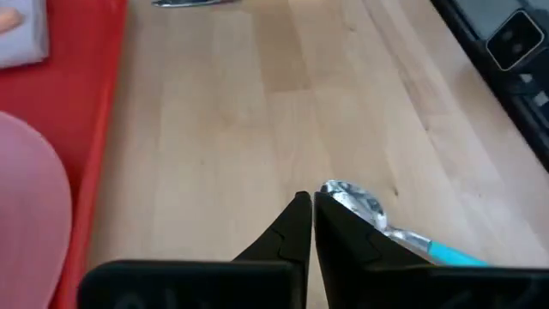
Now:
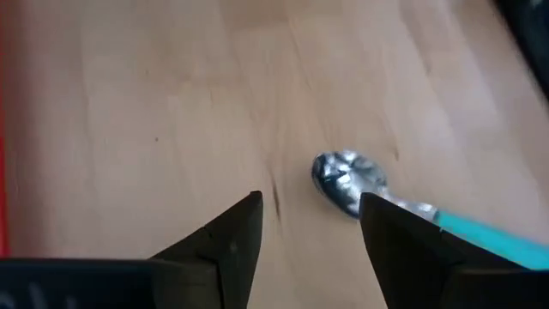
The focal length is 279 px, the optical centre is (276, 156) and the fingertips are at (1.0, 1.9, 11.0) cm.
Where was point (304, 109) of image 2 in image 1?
[318, 150]
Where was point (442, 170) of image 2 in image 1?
[438, 209]
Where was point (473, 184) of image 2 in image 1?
[469, 224]
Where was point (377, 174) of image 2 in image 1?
[367, 199]
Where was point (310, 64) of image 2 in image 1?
[326, 118]
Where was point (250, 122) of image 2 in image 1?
[274, 156]
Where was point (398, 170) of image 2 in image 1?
[397, 205]
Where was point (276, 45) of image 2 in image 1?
[301, 104]
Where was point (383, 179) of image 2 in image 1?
[378, 208]
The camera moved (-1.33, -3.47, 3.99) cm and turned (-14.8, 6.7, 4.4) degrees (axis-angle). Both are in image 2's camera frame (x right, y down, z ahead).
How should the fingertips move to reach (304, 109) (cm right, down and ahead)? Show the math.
In image 1: (318, 150)
Lens distortion: small
Corrected for the turn = (318, 150) rotated by (14.8, -6.7, -4.4) degrees = (283, 74)
Disparity in y = 74 - 109 = -35 px
Pixels from centre = 74 - 156 = -82 px
Depth = (focal length * move down - pixels from centre * move ahead) / disparity = (279 * (-3.47) - (-82) * 3.99) / (-35) = (-968.13 - (-327.18)) / (-35) = -640.95 / (-35) = 18.3 cm
Right of the camera = (x - centre x) * depth / focal length = (304 - 276) * 18.3 / 279 = 1.8 cm
Down from the camera = (y - centre y) * depth / focal length = (109 - 156) * 18.3 / 279 = -3.1 cm
Offset = (right, down, depth) - fingertips = (1.8, -3.1, 18.3) - (1.0, 1.9, 11.0) = (0.8, -5.0, 7.3) cm
Between the fingers? no
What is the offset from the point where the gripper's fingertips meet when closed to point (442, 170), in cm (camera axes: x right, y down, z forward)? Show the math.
In image 1: (438, 209)
Lens distortion: small
Corrected for the turn = (438, 209) rotated by (14.8, -6.7, -4.4) degrees = (396, 125)
Disparity in x = 396 - 442 = -46 px
Pixels from centre = 396 - 276 = 120 px
Depth = (focal length * move right - pixels from centre * move ahead) / disparity = (279 * (-1.33) - 120 * 3.99) / (-46) = (-371.07 - 478.8) / (-46) = -849.87 / (-46) = 18.5 cm
Right of the camera = (x - centre x) * depth / focal length = (442 - 276) * 18.5 / 279 = 11.0 cm
Down from the camera = (y - centre y) * depth / focal length = (170 - 156) * 18.5 / 279 = 0.9 cm
Offset = (right, down, depth) - fingertips = (11.0, 0.9, 18.5) - (1.0, 1.9, 11.0) = (10.0, -1.0, 7.5) cm
Between the fingers? no
